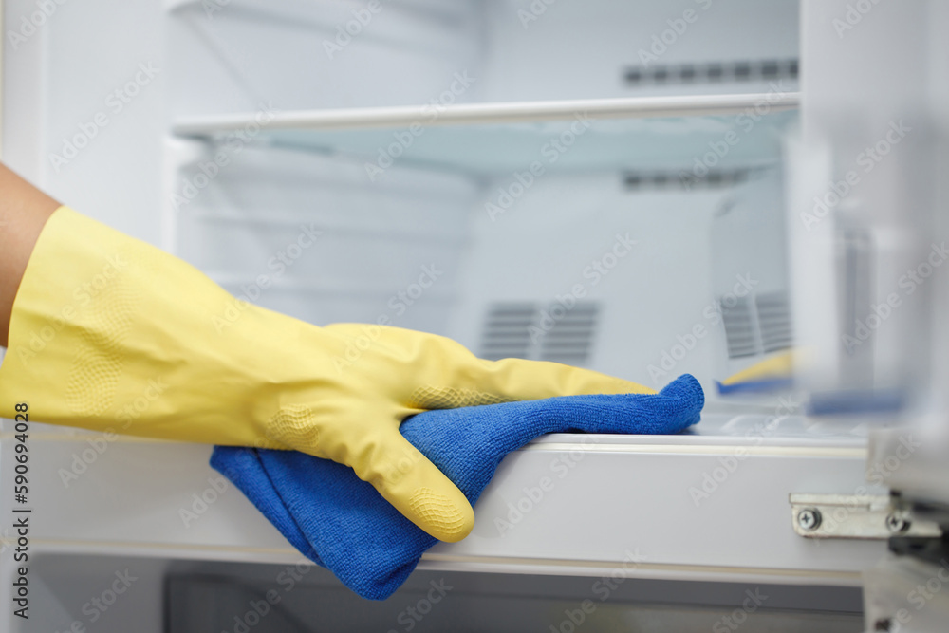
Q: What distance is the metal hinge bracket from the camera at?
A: 16.1 inches
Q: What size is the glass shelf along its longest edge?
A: 18.0 inches
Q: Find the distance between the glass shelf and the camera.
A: 26.2 inches
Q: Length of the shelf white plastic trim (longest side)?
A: 16.0 inches
